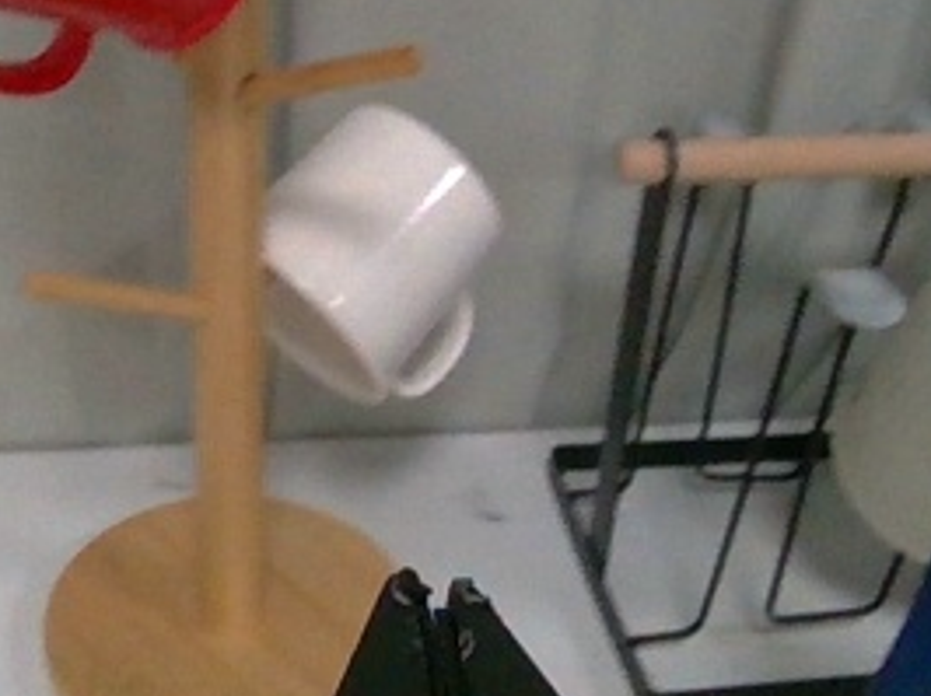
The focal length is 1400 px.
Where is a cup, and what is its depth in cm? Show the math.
Location: (383, 229)
Opposite edges: (286, 355), (474, 167)
Size in pixels = √((474 - 286)² + (355 - 167)²) = 266 px
Actual size ≈ 8.4 cm
Depth = focal length · actual size / size in pixels = 1400 · 8.4 / 266 = 44.2 cm
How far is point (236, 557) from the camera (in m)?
0.446
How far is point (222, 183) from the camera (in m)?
0.377
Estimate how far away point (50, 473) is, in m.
0.553
